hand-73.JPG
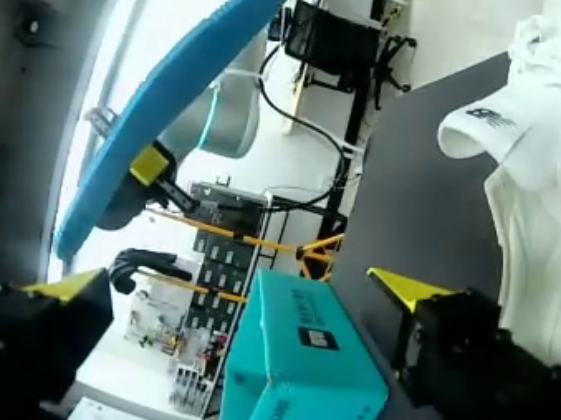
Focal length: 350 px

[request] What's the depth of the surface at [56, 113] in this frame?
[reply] about 2.71 metres
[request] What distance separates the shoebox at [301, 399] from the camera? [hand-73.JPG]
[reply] about 0.36 metres
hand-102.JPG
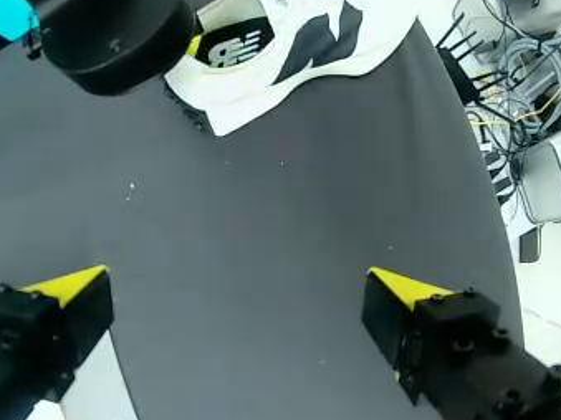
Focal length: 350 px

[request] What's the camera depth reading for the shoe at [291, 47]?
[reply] about 0.26 metres
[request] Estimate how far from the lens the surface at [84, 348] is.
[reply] about 0.08 metres
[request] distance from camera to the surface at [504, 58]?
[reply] about 0.86 metres
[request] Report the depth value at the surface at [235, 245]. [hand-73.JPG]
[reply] about 2.90 metres
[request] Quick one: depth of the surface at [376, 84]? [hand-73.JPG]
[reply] about 2.70 metres
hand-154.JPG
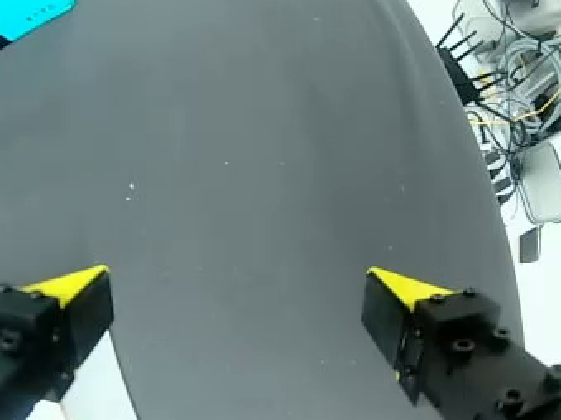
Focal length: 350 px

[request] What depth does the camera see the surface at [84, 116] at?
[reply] about 0.35 metres
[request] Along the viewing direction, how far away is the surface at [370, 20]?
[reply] about 0.33 metres
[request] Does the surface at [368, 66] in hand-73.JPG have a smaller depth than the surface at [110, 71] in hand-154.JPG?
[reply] nope
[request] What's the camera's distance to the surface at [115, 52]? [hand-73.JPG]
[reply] about 2.68 metres
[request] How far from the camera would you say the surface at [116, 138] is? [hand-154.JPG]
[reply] about 0.34 metres
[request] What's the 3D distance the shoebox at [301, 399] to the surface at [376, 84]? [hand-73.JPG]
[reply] about 2.75 metres
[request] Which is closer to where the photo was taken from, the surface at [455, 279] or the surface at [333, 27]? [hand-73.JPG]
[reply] the surface at [455, 279]
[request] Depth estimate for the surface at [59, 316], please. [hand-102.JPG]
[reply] about 0.07 metres
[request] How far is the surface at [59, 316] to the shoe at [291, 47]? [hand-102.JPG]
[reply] about 0.25 metres
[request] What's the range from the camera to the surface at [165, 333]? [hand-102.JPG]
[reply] about 0.31 metres
